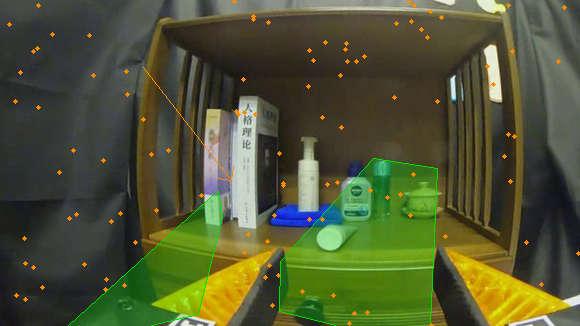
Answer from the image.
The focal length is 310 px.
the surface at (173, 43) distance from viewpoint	19.3 in
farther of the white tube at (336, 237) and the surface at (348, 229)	The surface at (348, 229)
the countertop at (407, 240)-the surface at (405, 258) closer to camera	The surface at (405, 258)
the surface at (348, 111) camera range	27.5 in
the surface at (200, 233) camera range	19.4 in
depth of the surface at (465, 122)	20.0 in
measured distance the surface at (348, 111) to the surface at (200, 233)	17.7 in
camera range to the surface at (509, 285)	3.4 in
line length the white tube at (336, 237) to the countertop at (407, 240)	4.9 in
